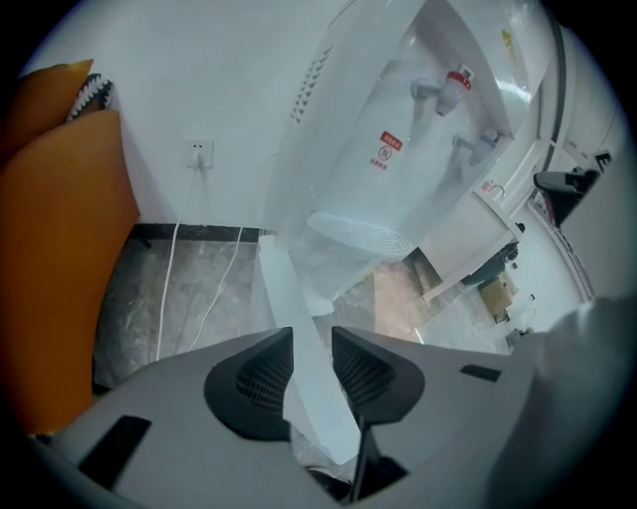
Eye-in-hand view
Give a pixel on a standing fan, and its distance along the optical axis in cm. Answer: Not in the image
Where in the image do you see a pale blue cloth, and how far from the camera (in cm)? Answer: Not in frame
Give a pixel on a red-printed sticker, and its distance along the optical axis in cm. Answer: (x=389, y=150), 16.9 cm
